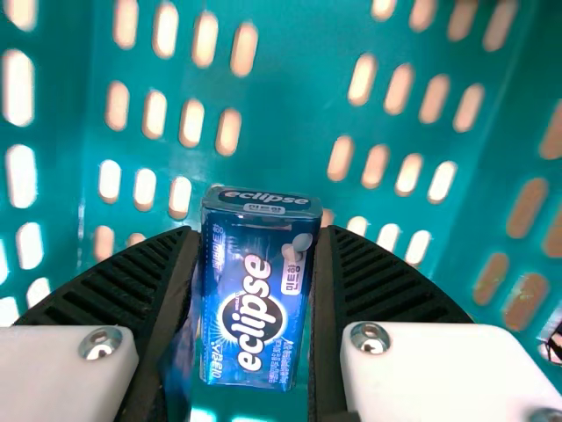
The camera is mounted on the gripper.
What's the z-distance of the spot at pixel (113,284) from the camera?
A) 7.0 inches B) 1.7 inches C) 3.5 inches D) 0.9 inches
Answer: C
The spot at pixel (343,111) is it farther from camera than the blue box at (254,308)?
A) No B) Yes
Answer: B
Tell me which of the spot at pixel (334,324) and the spot at pixel (177,265) sits nearer to the lens.
A) the spot at pixel (177,265) B) the spot at pixel (334,324)
Answer: B
From this vantage point, how far off is the spot at pixel (272,54)?
A) 11.8 inches B) 6.1 inches C) 22.6 inches D) 43.5 inches
Answer: B
Tell me the distance from the viewpoint to the spot at pixel (487,24).
A) 2.0 inches B) 6.0 inches C) 3.4 inches D) 1.1 inches
Answer: B
